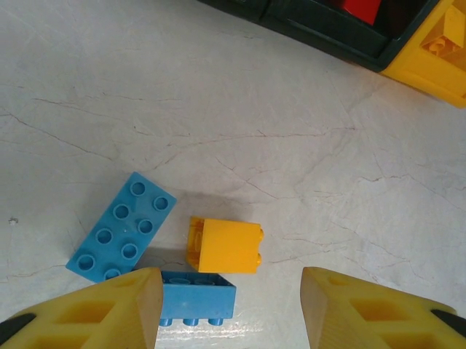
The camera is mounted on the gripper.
In image pixels, stepping by dx = x of the flat blue brick at (121, 227) minus x of the yellow brick at (226, 246) moves you which way, right or left?
Answer:
left
Which way, left or right in the camera's view, would the yellow brick at (226, 246) move if kicked on the side turned toward the flat blue brick at (121, 227)?
Answer:
right
